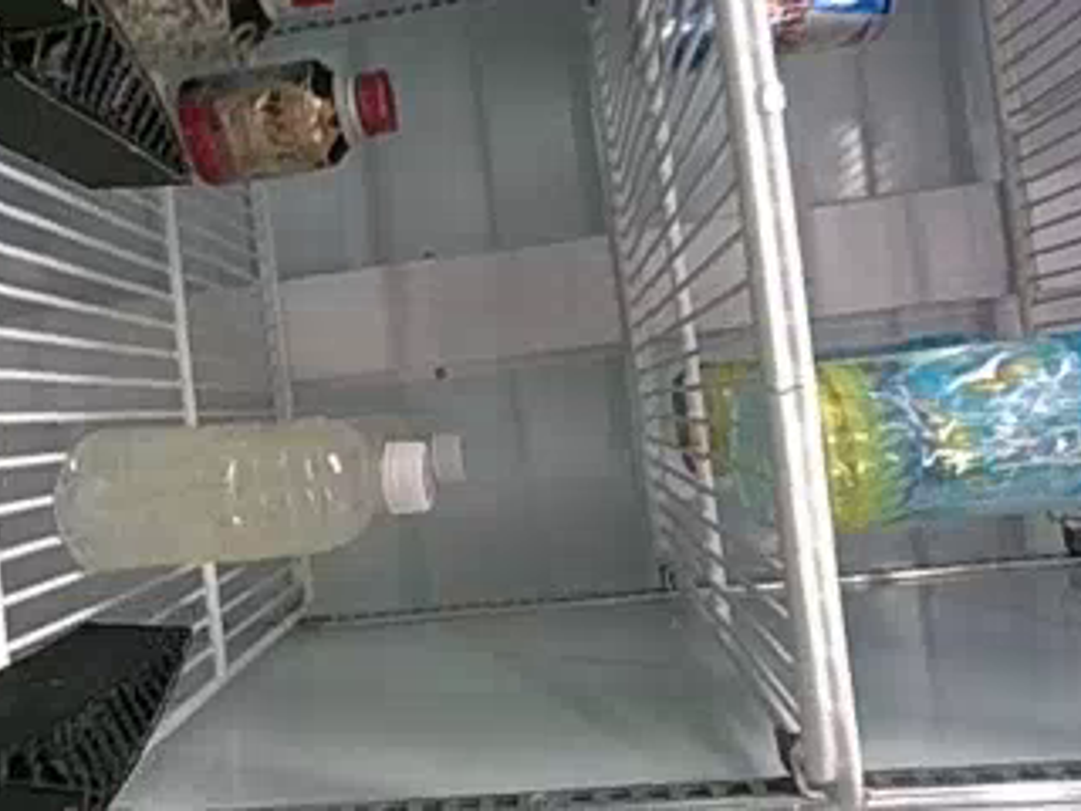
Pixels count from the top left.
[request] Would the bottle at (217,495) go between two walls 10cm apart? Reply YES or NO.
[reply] YES
